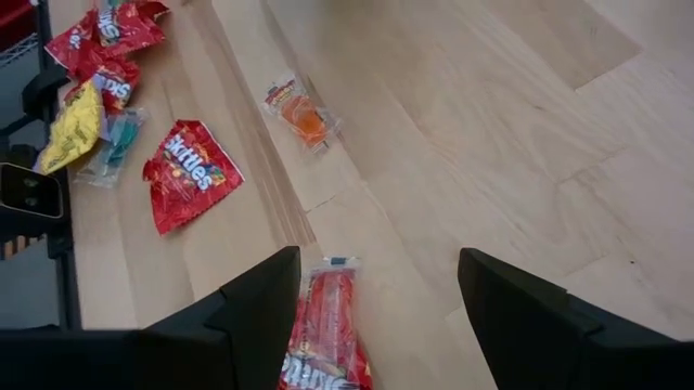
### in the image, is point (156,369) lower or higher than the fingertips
lower

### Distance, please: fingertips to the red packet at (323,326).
0.102 m

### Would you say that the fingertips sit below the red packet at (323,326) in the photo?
no

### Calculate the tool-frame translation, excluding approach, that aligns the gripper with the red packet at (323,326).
left 0.024 m and down 0.079 m

